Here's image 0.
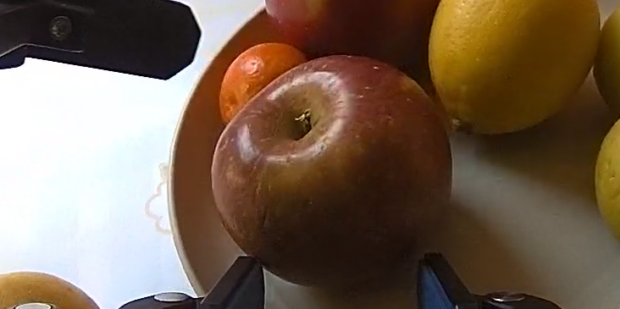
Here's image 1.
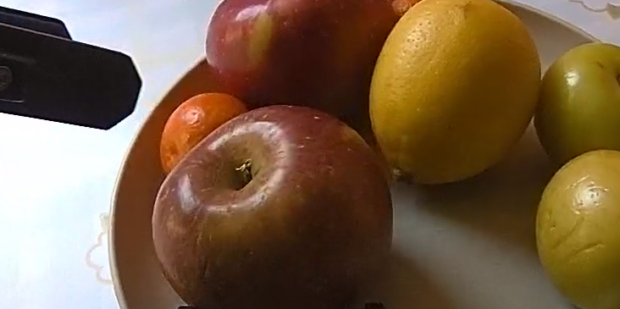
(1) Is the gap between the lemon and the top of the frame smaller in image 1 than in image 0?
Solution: no
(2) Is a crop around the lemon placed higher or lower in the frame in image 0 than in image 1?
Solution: higher
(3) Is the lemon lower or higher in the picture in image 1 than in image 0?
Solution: lower
